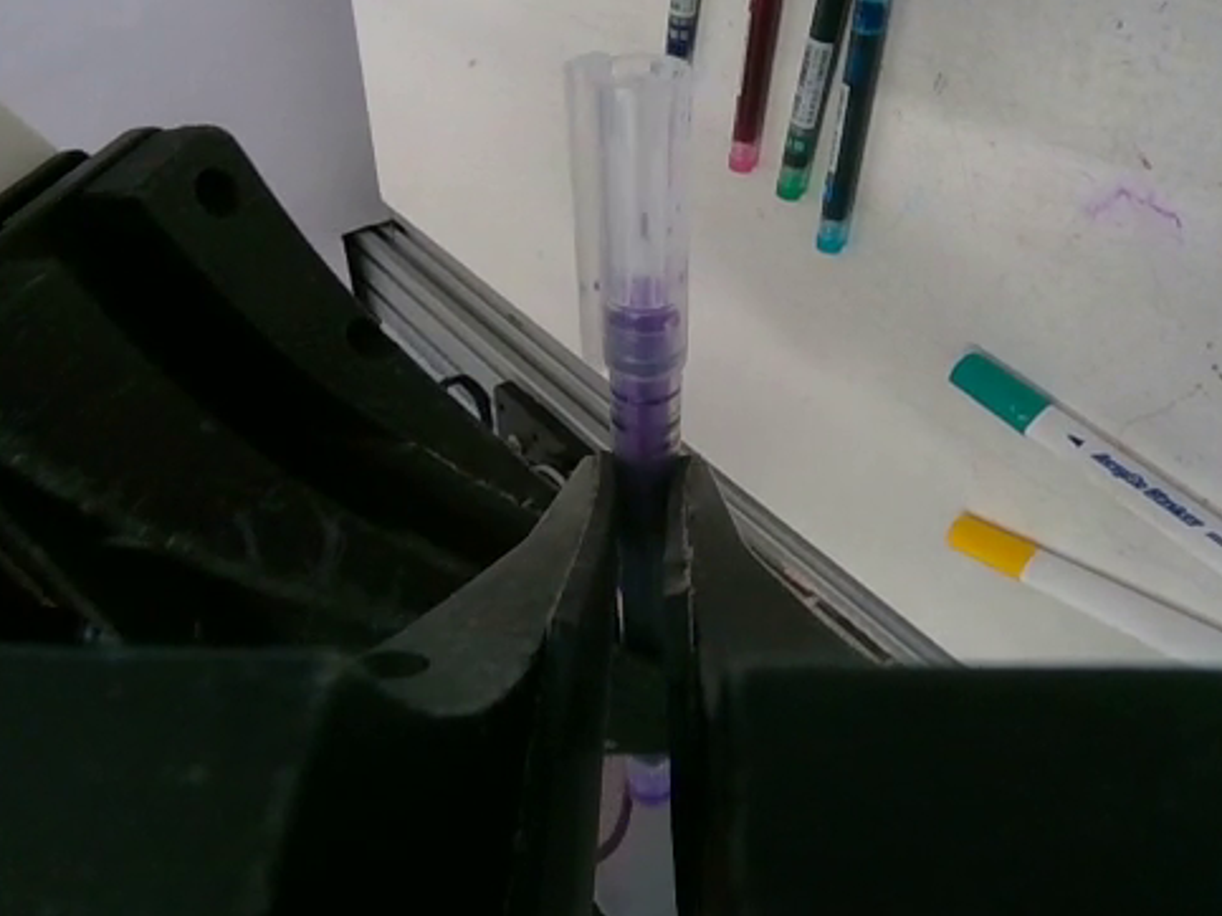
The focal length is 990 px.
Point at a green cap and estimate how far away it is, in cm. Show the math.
Location: (980, 378)
Endpoints: (957, 362), (1036, 416)
Apparent size = √((1036 - 957)² + (416 - 362)²) = 96 px
Real size ≈ 3.0 cm
Distance from the camera = focal length × real size / apparent size = 990 × 3.0 / 96 = 30.9 cm
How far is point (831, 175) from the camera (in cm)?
32.5
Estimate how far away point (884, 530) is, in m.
0.38
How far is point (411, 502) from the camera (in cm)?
16.4
